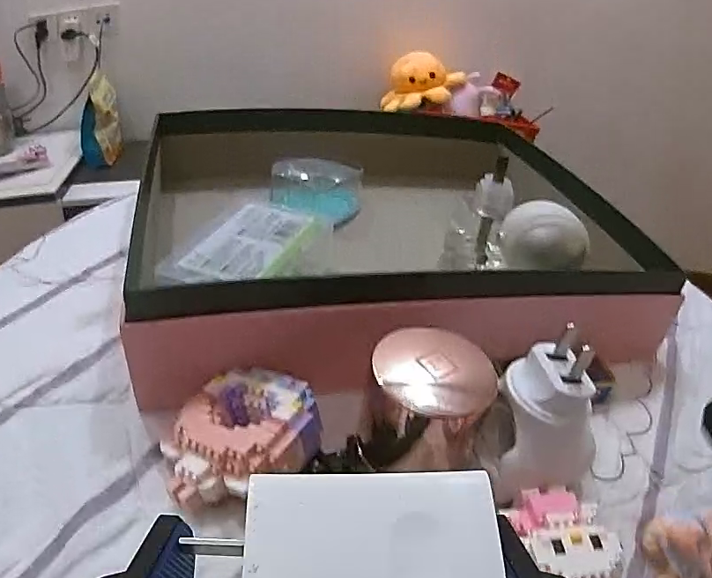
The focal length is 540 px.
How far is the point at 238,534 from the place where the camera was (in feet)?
0.555

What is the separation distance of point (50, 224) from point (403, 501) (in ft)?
3.889

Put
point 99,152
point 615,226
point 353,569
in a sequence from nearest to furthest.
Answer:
point 353,569 < point 615,226 < point 99,152

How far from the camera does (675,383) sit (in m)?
0.271

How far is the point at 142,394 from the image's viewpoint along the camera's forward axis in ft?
0.679

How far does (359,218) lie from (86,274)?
0.181m

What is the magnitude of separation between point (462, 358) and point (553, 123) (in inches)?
60.99

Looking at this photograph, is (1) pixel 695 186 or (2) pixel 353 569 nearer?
(2) pixel 353 569

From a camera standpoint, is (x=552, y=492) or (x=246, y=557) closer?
(x=246, y=557)

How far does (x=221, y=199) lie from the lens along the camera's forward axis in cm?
37.4

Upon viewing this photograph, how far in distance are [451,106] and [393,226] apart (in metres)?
1.014

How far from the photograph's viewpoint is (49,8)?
1106 millimetres

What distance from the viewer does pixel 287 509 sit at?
95 mm

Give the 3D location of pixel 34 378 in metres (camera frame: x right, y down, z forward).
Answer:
(-0.147, 0.036, 0.216)

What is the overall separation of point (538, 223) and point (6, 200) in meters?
1.127

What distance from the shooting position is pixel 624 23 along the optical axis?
4.445 ft

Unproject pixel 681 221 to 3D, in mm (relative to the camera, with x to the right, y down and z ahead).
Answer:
(1228, -304, 1794)

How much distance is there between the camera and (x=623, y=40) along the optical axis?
139.0 cm

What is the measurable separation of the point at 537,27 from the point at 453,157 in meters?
1.196

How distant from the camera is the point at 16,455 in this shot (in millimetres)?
180

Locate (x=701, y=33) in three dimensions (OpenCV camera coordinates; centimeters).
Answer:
(111.9, -89.2, 137.3)

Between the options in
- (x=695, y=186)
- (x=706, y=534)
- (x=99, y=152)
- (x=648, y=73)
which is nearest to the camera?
(x=706, y=534)

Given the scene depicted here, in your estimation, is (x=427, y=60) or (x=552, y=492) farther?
(x=427, y=60)
